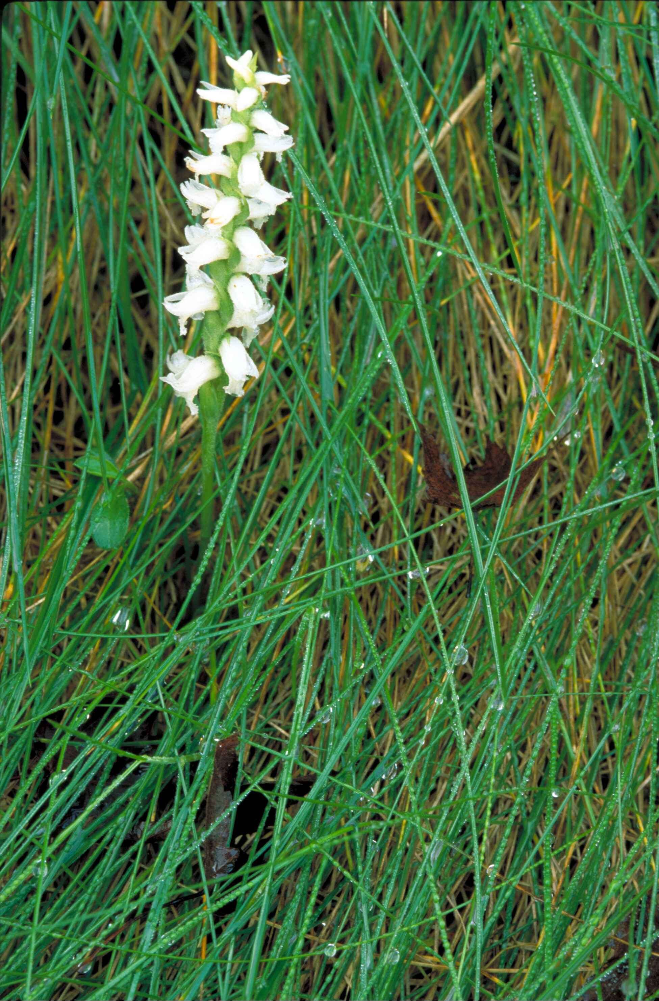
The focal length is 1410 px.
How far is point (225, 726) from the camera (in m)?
0.249
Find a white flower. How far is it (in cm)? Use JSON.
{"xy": [247, 307], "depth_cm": 24.5}
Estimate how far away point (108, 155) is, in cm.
31.2
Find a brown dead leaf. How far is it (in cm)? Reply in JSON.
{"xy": [218, 807], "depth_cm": 25.3}
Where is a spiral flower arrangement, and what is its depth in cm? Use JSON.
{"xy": [227, 236], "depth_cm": 24.3}
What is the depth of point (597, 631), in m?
0.287
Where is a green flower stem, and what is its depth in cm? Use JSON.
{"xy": [207, 458], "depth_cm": 27.0}
